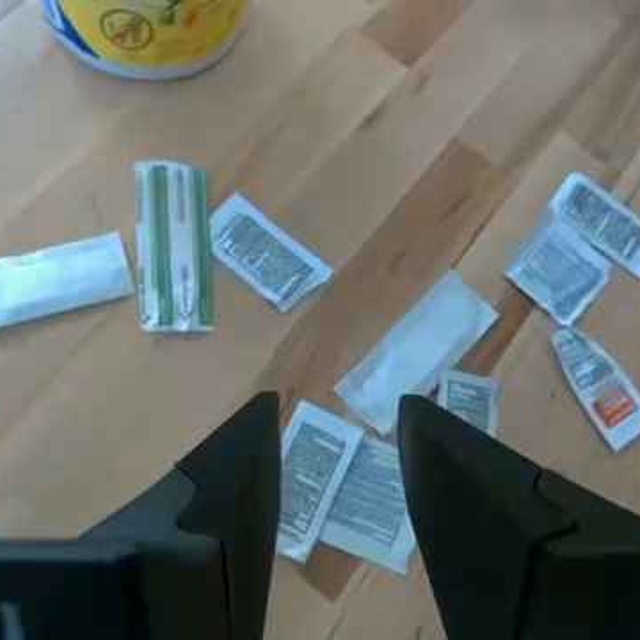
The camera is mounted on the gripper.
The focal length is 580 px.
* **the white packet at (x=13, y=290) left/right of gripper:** Left
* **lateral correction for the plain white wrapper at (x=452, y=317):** Right
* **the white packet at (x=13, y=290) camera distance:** 26 centimeters
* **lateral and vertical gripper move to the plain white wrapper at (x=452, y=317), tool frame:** Right: 7 centimeters and down: 4 centimeters
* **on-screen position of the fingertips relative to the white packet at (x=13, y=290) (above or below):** Below
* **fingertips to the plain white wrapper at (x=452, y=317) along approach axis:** 18 centimeters
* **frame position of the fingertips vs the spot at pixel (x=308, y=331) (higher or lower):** Lower
